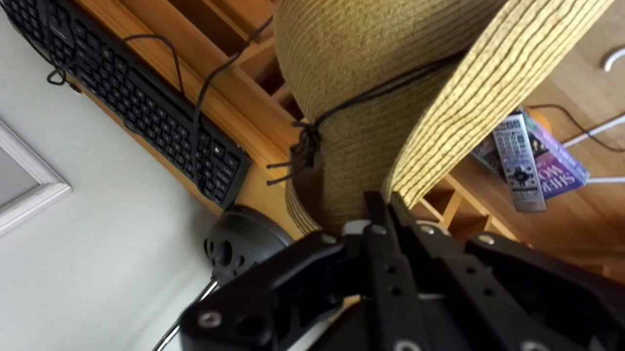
Query: What's the camera's distance to the crown @ (371,64)?
Result: Maybe 17.6 centimetres.
Query: How far does the spot at pixel (216,158) sit from the crown @ (371,64)?
Result: That's roughly 32.3 centimetres.
Query: What is the distance between the camera and the spot at pixel (557,194)?
Result: Close to 62.2 centimetres.
Query: So how far away from us is the spot at pixel (161,33) in this picture?
Result: 44.8 centimetres, roughly.
Query: So how far is the spot at pixel (269,177) from the spot at pixel (161,33)?
Result: Roughly 22.5 centimetres.
